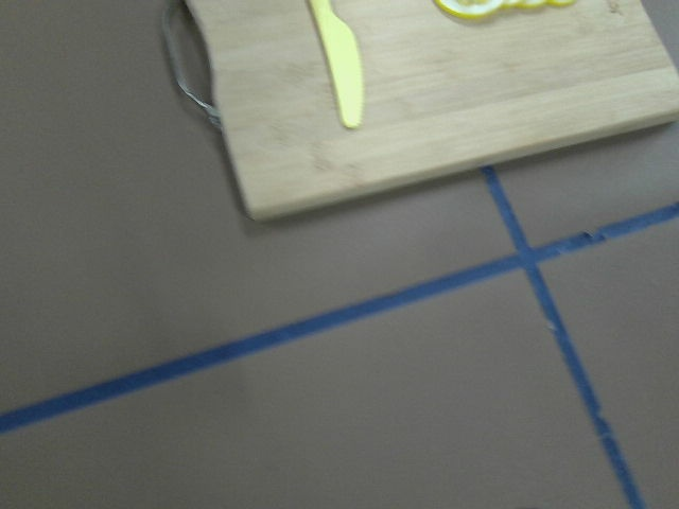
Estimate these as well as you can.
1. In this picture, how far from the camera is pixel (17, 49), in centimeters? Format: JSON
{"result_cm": 31.7}
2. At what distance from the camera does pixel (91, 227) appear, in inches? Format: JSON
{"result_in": 11.6}
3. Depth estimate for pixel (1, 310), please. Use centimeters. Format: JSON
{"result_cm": 27.8}
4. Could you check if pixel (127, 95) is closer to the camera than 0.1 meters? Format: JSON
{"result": false}
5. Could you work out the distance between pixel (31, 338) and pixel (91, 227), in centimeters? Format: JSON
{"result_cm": 7.1}
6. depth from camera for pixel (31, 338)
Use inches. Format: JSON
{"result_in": 10.9}
